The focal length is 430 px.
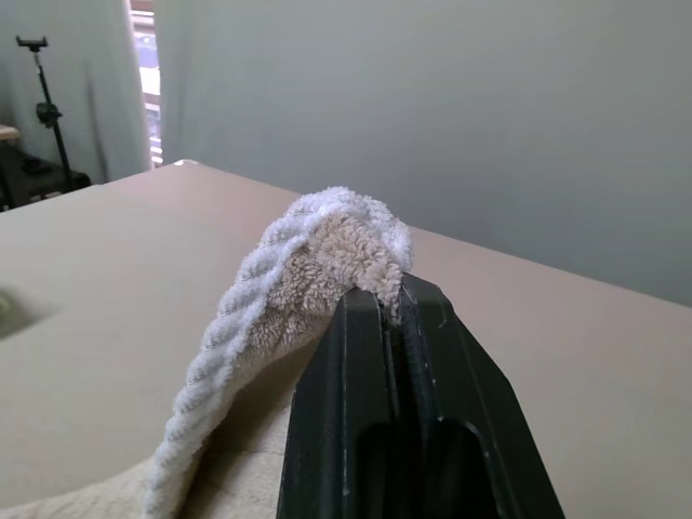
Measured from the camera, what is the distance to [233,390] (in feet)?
0.320

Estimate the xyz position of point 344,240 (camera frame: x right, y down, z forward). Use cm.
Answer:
(0.1, -0.4, 9.7)

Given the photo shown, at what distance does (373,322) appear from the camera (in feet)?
0.249

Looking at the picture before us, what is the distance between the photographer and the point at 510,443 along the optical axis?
5.9 centimetres

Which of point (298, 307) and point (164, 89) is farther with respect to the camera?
point (164, 89)

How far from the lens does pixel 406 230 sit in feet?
0.357

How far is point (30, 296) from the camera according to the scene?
1.504 ft

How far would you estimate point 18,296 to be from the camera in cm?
45.7

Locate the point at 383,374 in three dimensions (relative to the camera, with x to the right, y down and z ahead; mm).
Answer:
(6, 17, 65)

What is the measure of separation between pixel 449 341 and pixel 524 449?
1.9cm

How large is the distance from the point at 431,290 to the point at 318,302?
2.6 cm

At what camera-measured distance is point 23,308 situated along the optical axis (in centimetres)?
44.1

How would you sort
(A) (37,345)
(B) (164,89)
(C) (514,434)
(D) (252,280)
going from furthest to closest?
(B) (164,89) > (A) (37,345) > (D) (252,280) > (C) (514,434)

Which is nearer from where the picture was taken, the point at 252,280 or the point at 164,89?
the point at 252,280

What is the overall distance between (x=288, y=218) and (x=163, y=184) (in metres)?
0.773

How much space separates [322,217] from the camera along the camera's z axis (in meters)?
0.097

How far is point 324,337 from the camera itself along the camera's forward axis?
7.7 centimetres

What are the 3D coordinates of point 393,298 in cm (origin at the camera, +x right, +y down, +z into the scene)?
(1.1, 0.8, 9.1)

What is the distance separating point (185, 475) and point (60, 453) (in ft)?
0.855

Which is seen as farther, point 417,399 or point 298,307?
point 298,307

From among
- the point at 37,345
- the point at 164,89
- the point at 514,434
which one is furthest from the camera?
the point at 164,89

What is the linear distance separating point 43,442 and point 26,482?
0.032 m

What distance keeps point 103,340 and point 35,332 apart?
0.233 feet
